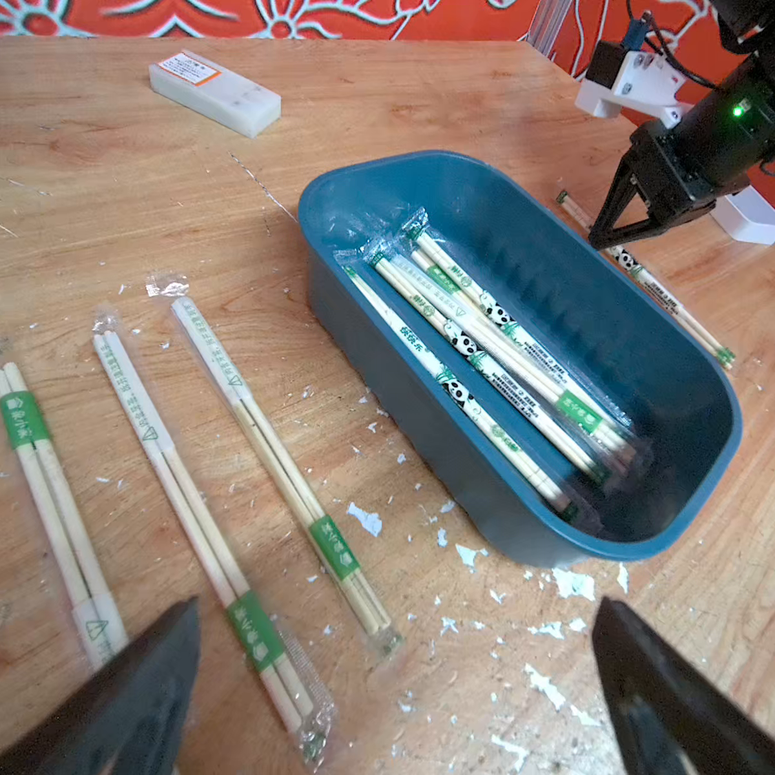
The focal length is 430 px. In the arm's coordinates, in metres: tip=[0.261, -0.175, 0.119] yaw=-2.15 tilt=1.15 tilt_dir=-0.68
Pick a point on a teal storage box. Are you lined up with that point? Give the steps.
Teal storage box: pixel (436, 160)
Where the gripper would land if lowered straight down: (332, 674)
Offset right in the image ≈ 0.040 m
Offset up in the image ≈ 0.276 m
Image right, in the arm's axes = (cos(yaw), sin(yaw)) = (cos(-2.15), sin(-2.15)) = (-0.547, -0.837)
Image up, in the arm's axes = (-sin(yaw), cos(yaw)) = (0.837, -0.547)
Move = offset right × image right + offset up × image up = 0.040 × (-0.547, -0.837) + 0.276 × (0.837, -0.547) = (0.209, -0.184) m
Goal = tip + move = (0.261, -0.175) + (0.209, -0.184) = (0.470, -0.359) m
Distance to move = √(0.209² + (-0.184)²) = 0.278 m
Lined up (within 0.02 m)? 0.278 ≥ 0.02, so no
